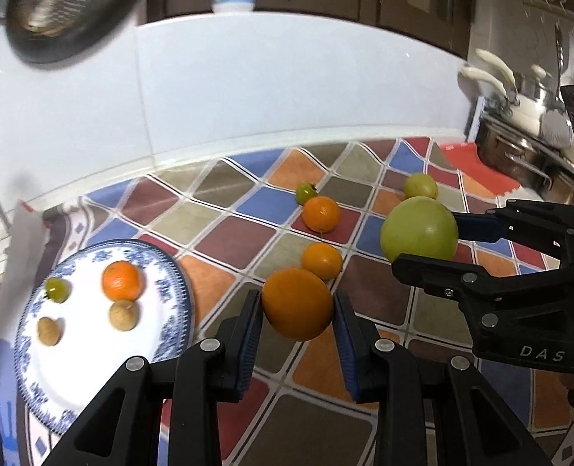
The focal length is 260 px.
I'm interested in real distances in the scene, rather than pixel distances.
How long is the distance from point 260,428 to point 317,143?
36.3 centimetres

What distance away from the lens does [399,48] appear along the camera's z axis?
12.90 inches

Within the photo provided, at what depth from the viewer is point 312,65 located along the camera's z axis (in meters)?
0.309

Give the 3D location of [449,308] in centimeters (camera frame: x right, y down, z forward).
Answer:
(14.8, 6.9, 19.3)

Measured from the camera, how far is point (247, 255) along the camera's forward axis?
24.7cm

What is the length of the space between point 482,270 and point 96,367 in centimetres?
26.5

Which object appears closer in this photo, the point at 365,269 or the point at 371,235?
the point at 365,269

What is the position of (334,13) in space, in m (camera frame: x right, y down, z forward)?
(0.077, -0.376, 0.313)

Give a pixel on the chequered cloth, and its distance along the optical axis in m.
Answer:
[237, 233], 0.271 m

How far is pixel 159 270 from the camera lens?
214mm

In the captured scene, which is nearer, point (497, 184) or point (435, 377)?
point (435, 377)

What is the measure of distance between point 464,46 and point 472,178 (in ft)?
1.317

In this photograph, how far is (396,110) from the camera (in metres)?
0.410

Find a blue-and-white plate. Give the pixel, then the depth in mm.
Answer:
[174,282], 202 mm

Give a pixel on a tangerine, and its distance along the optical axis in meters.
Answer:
[121,280], 0.180 meters

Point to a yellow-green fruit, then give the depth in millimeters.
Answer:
[420, 185], 291 millimeters

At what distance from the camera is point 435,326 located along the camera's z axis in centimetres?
18.1

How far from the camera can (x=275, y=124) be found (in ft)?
1.148

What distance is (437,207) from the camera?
0.132 m

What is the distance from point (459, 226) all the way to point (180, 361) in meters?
0.171

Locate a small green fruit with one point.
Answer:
[306,193]

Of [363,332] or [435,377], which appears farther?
[363,332]
